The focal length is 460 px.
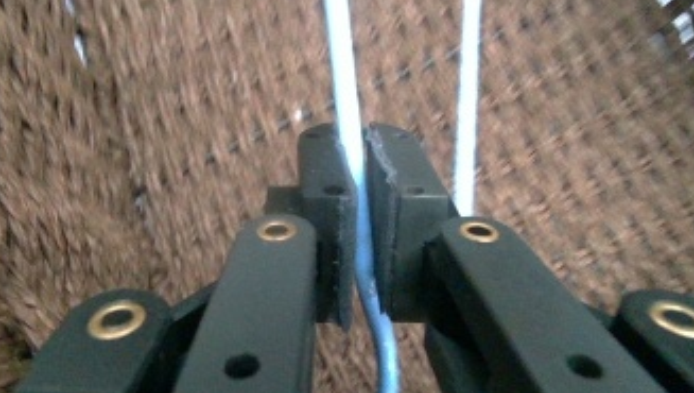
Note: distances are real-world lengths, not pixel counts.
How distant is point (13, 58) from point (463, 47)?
170 mm

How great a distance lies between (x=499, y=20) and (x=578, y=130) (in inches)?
2.37

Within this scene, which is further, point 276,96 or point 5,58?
point 276,96

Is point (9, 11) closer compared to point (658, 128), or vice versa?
point (9, 11)

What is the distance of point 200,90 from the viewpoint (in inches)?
7.56

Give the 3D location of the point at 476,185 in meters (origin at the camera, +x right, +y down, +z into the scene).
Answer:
(0.054, -0.004, 0.196)

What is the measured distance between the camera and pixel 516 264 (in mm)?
69

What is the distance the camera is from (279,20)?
202 millimetres

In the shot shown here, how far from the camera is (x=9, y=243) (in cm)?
7.9

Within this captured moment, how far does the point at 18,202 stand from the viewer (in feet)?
0.29

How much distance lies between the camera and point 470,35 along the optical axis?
21.0 centimetres

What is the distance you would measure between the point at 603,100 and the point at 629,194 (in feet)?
0.14

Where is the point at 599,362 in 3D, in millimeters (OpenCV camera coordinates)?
(28, 18, 52)

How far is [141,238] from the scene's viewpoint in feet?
0.57

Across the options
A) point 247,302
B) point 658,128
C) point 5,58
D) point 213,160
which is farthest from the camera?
point 658,128

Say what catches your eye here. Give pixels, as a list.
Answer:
- blue hanger (340, 45)

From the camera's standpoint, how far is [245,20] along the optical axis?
0.20 meters

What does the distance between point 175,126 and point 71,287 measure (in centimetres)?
10.4
